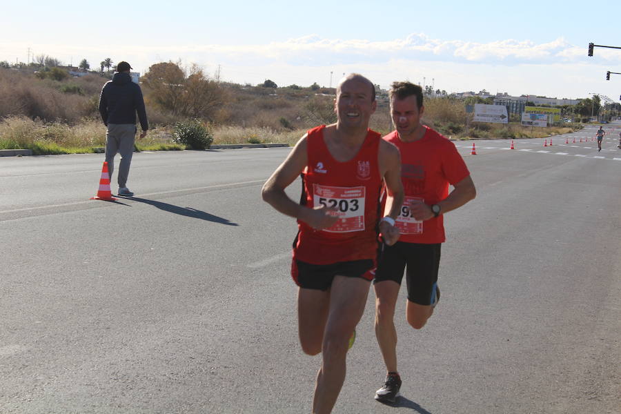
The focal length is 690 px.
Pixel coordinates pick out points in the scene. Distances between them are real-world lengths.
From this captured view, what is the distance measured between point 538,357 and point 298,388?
1962 mm

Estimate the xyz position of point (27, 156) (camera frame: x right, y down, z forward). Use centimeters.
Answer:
(-757, -134, 1850)

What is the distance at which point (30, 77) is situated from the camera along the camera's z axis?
61.4 metres

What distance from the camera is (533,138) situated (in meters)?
78.8

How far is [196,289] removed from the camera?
6.23m

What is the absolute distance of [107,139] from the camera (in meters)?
11.7

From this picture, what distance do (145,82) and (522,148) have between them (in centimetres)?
2755

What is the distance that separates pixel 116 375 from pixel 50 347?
678 mm

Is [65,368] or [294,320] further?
[294,320]

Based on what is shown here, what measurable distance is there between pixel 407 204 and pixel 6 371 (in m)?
2.63

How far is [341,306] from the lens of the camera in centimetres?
346

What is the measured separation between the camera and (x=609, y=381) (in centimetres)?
464

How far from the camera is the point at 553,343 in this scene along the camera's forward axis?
5.41m

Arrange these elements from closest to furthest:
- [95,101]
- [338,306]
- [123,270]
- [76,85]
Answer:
1. [338,306]
2. [123,270]
3. [95,101]
4. [76,85]

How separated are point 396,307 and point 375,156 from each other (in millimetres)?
3028

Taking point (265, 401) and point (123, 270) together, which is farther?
point (123, 270)

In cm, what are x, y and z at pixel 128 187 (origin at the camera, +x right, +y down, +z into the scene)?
(-335, -36, 1273)

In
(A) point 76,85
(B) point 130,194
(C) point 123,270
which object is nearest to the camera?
(C) point 123,270

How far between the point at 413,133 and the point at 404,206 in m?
0.48

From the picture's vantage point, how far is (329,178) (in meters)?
3.54

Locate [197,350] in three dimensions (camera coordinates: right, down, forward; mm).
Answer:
(-764, 974, 4672)

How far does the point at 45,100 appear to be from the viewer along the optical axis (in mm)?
43250

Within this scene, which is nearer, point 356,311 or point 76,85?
point 356,311
